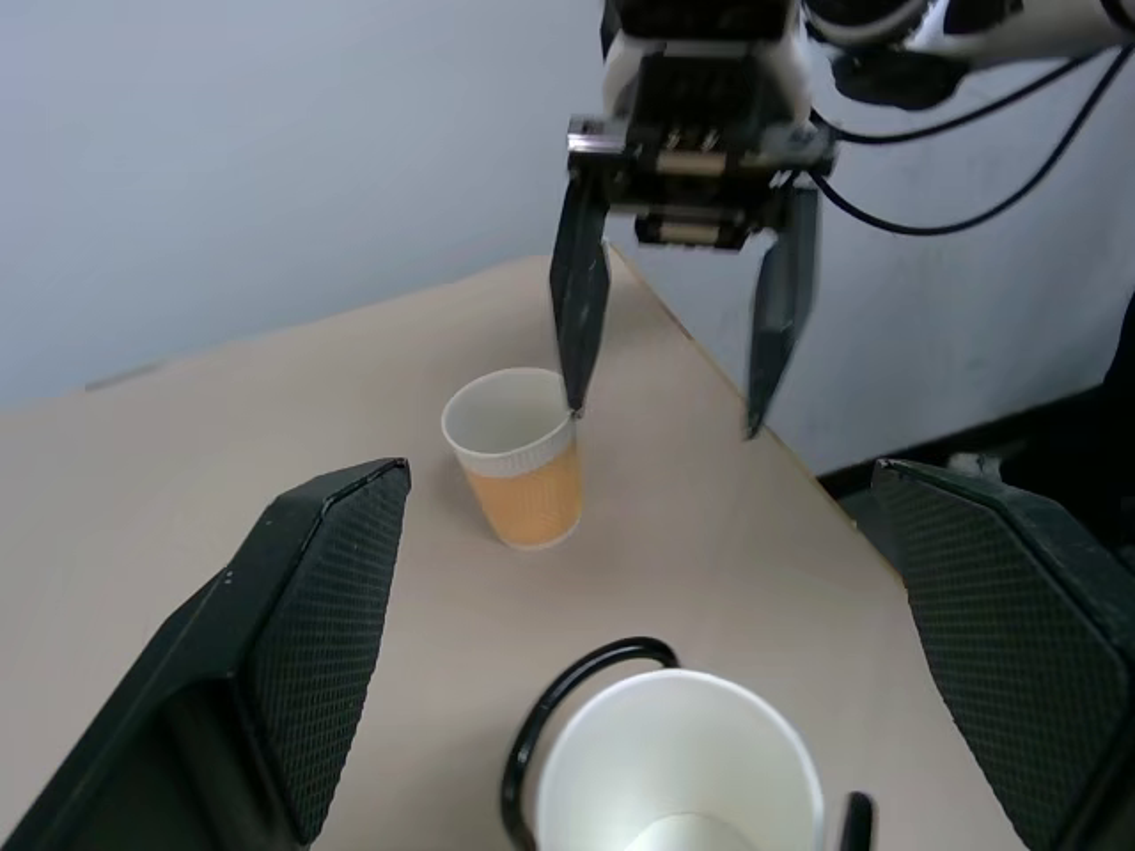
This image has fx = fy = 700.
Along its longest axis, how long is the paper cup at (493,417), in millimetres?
100
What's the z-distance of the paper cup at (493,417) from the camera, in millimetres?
384
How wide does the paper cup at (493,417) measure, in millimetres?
57
